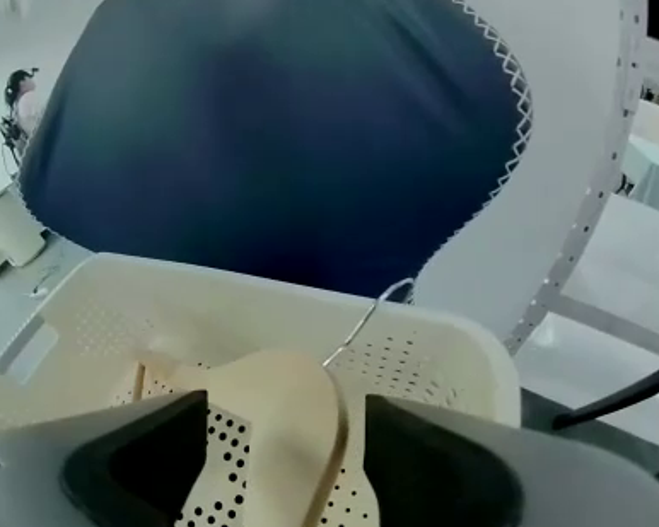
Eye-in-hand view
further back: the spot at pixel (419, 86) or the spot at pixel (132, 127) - the spot at pixel (132, 127)
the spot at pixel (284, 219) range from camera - 21.4 cm
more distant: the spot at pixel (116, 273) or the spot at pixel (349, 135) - the spot at pixel (116, 273)
